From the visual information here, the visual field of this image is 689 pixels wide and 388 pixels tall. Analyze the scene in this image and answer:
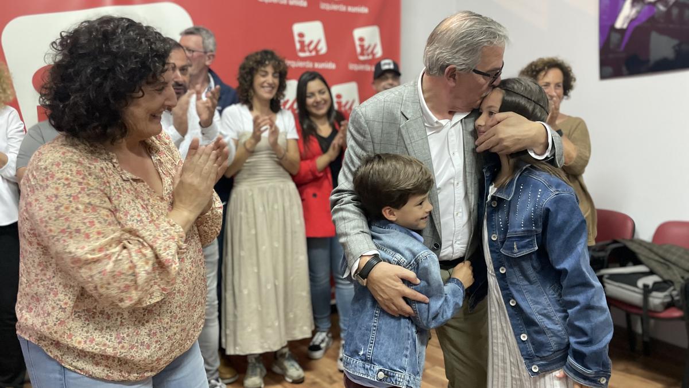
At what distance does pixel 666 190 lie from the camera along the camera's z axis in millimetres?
2998

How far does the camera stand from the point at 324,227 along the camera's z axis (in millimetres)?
2994

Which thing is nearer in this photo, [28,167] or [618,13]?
[28,167]

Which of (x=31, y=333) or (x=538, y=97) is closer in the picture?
(x=31, y=333)

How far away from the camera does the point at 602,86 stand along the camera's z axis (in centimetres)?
326

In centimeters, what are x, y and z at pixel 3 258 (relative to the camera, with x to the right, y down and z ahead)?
(-163, 31, 234)

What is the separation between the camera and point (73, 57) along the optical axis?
3.43 ft

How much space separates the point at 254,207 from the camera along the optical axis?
2738 millimetres

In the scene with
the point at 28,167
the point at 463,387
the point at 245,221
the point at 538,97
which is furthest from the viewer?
the point at 245,221

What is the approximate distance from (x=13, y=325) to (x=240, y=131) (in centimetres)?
149

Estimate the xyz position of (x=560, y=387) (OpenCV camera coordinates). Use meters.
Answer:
(0.59, 0.53, 1.35)

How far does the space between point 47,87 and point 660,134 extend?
3.21 meters

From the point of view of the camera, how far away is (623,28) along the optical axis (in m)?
3.09

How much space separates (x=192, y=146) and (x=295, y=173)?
1.69 m

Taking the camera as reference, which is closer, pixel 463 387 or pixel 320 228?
pixel 463 387

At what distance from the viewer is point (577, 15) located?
3348mm

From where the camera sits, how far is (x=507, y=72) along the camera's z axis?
403cm

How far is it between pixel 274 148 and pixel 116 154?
1592mm

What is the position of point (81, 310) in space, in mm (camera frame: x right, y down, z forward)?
(-570, 253, 1062)

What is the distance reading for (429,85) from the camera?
1549mm

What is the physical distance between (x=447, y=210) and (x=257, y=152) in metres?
1.50

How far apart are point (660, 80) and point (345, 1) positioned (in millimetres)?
2194

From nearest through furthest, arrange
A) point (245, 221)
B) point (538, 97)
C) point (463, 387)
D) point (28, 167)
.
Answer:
1. point (28, 167)
2. point (538, 97)
3. point (463, 387)
4. point (245, 221)
